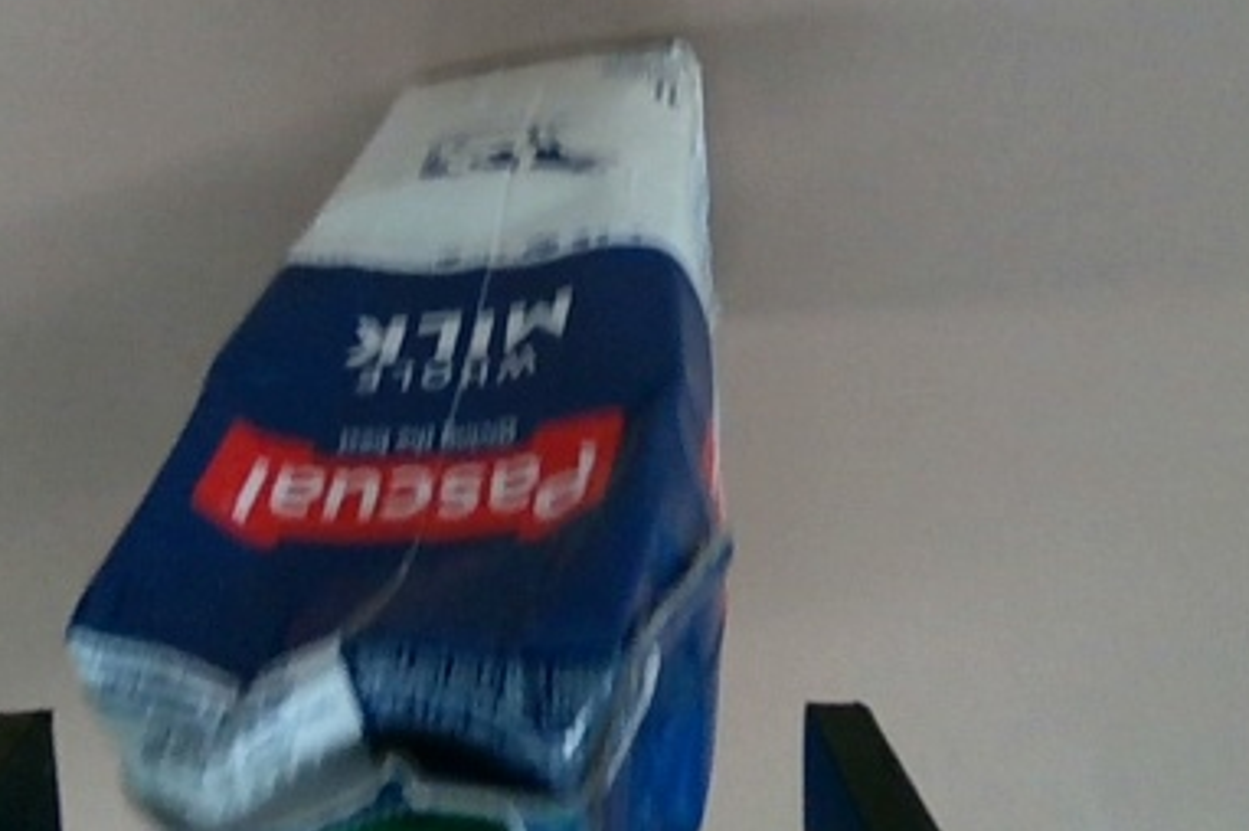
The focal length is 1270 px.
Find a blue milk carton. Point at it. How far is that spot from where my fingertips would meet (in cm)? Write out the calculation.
Where the fingertips would meet: pixel (431, 728), depth ≈ 16.4 cm
Blue milk carton: pixel (393, 636), depth ≈ 13.7 cm
Ahead = object depth - fingertip depth = 13.7 - 16.4 = -2.7 cm
Right of the fingertips ≈ -0.2 cm
Down from the fingertips ≈ -2.0 cm
Distance = sqrt(ahead^2 + right^2 + down^2) = sqrt((-2.7)^2 + (-0.2)^2 + (-2.0)^2) = 3.4 cm
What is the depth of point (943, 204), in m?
0.32
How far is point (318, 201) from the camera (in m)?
0.33
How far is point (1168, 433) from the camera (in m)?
0.34
